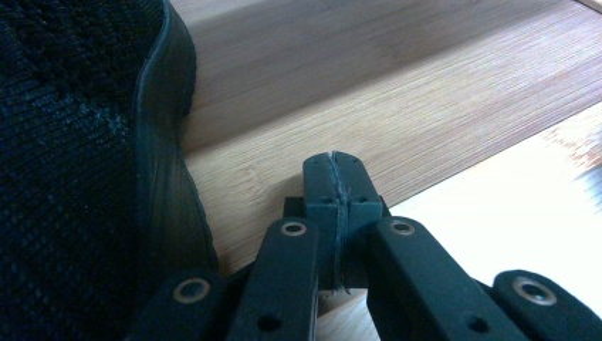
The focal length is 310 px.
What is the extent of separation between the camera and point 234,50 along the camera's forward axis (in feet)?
0.550

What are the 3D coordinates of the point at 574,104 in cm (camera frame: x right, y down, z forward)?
(11.7, -2.9, 13.1)

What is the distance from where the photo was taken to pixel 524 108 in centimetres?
13.2

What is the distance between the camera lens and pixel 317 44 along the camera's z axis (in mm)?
165

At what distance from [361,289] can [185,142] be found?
95 mm

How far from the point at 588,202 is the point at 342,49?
0.122 meters

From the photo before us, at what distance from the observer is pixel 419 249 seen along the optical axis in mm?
64

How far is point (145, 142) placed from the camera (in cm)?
9.0

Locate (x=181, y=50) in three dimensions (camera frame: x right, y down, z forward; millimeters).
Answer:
(-54, -54, 137)

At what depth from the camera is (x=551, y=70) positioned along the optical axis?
14.2 centimetres

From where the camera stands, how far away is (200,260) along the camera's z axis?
0.086 meters

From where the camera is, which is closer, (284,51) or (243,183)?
(243,183)

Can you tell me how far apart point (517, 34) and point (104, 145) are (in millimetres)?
191

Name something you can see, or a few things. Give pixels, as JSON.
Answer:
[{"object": "black mesh shoe", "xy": [71, 176]}]

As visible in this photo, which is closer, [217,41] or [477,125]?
[477,125]

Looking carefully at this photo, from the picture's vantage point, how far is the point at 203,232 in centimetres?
10.7

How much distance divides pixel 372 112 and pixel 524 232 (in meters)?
0.073

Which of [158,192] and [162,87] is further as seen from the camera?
[162,87]
